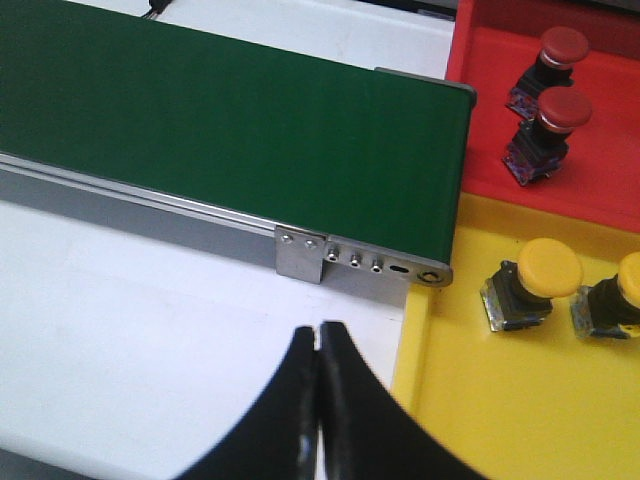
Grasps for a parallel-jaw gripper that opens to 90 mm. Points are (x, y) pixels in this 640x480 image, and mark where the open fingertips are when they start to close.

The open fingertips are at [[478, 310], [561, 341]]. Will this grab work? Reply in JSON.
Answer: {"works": false, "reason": "slips"}

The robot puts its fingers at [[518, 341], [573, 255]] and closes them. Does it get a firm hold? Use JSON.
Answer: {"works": true}

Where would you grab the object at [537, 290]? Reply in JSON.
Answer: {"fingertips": [[494, 253], [571, 319]]}

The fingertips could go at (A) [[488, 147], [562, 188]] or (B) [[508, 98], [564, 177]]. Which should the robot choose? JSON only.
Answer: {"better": "B", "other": "misses"}

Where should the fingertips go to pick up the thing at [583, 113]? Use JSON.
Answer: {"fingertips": [[512, 114], [585, 150]]}

